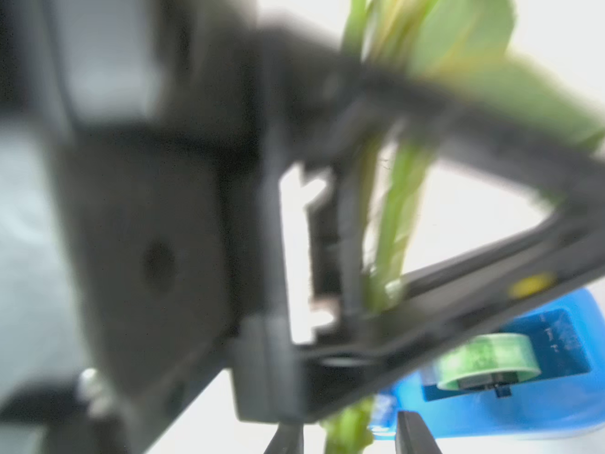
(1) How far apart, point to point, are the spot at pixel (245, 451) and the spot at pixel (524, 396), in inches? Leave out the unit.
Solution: 7.0
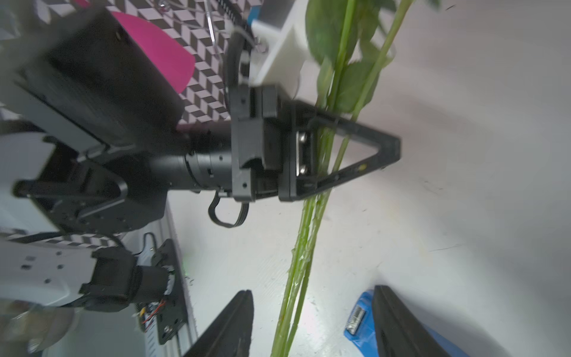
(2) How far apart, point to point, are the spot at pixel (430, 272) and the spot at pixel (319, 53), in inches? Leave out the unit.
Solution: 8.9
